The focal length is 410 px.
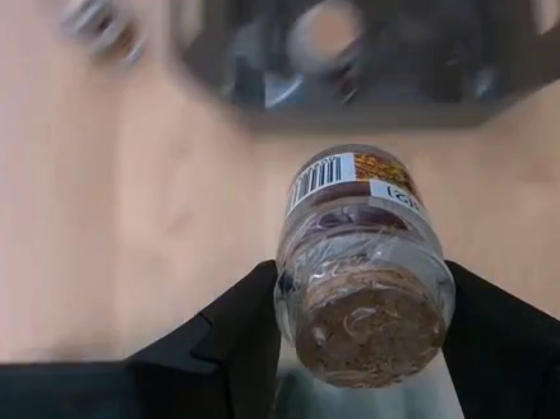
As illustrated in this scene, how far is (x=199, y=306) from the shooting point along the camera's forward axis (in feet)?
0.856

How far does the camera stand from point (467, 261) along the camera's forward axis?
0.247 m

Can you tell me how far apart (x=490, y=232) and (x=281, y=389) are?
0.529 ft

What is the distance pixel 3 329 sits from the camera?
27.1 centimetres

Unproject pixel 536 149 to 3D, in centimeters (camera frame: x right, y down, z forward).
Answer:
(16.7, -3.9, 25.3)

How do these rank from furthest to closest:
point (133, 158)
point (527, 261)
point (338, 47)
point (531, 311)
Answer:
point (133, 158)
point (527, 261)
point (338, 47)
point (531, 311)

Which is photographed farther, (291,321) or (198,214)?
(198,214)

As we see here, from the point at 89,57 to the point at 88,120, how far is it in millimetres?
45

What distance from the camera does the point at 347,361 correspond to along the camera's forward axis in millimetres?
81

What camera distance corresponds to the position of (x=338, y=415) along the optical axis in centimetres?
24.0

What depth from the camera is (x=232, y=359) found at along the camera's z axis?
6.2 centimetres

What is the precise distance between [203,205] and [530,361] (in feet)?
0.755

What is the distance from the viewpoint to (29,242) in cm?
27.9

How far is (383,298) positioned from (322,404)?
7.65 inches

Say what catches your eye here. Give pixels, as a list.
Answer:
- small clear jar (361, 268)

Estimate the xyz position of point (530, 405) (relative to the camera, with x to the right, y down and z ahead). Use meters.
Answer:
(0.039, 0.030, 0.059)

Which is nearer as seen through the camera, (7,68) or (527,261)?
(527,261)

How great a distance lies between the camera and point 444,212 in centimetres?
25.3
